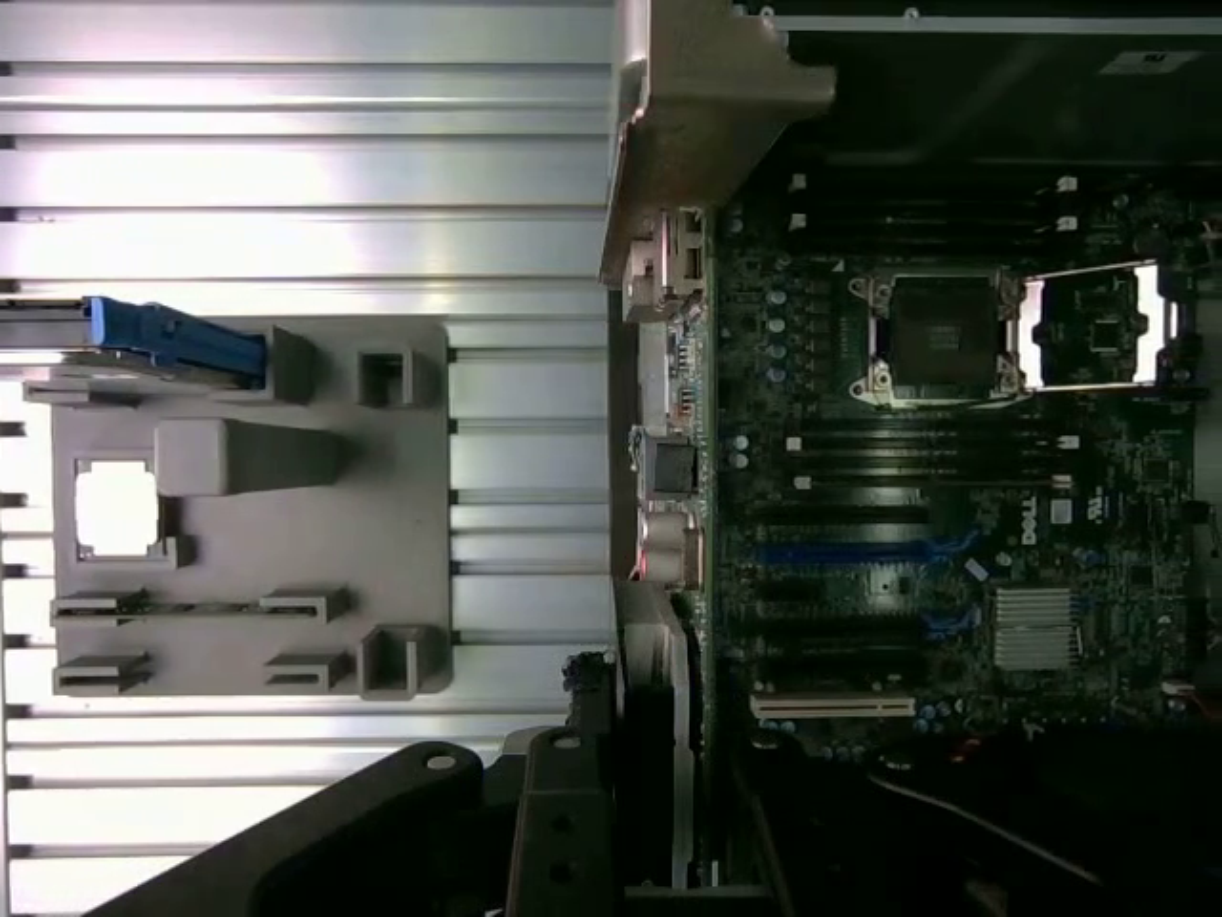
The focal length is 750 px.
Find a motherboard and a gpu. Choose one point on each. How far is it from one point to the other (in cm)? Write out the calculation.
Motherboard: pixel (915, 381), depth ~ 40.5 cm
Gpu: pixel (653, 765), depth ~ 12.2 cm
Offset across the image ~ 18.5 cm
Depth offset = 40.5 - 12.2 = 28.3 cm
Straight-line distance = sqrt(offset across the image**2 + depth offset**2) = sqrt(18.5**2 + 28.3**2) = 33.8 cm
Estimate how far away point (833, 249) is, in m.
0.40
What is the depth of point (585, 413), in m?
0.42
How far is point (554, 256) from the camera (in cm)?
41.9
